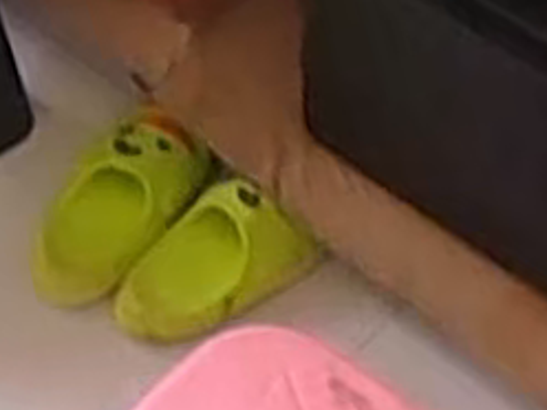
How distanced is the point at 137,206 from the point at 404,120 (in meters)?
0.251

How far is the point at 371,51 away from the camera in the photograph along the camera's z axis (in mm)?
1368

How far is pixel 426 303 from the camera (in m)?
1.315

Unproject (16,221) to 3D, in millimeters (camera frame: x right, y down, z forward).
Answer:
(-250, 16, 1504)

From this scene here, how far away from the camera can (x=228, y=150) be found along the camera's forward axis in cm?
137.4

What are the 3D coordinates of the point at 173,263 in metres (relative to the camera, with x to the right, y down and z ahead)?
(-0.088, 0.051, 1.370)

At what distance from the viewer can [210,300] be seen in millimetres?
1382

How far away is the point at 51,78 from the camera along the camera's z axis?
5.032 feet

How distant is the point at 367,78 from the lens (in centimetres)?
139.4

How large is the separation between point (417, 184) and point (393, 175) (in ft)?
0.107

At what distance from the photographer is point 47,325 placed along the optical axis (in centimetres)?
143.7

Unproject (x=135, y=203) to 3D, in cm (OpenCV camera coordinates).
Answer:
(-12.5, -0.1, 141.2)

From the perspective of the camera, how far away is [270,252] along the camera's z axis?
1379 mm

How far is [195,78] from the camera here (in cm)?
138.8

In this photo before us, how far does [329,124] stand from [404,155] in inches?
4.49

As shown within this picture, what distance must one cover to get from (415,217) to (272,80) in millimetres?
183
